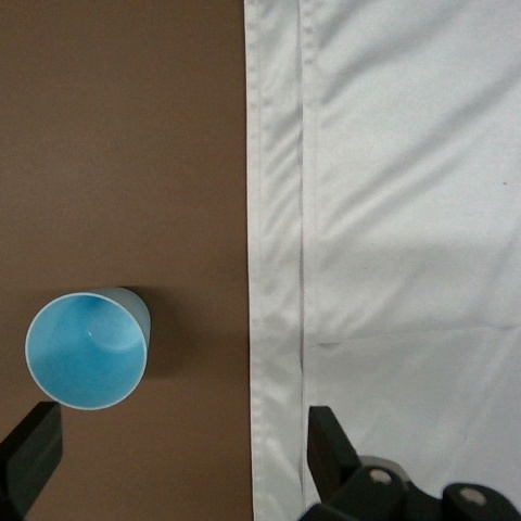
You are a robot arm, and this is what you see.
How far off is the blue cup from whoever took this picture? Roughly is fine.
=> 338 mm from the camera.
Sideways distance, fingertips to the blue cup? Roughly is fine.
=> 91 mm left, approximately.
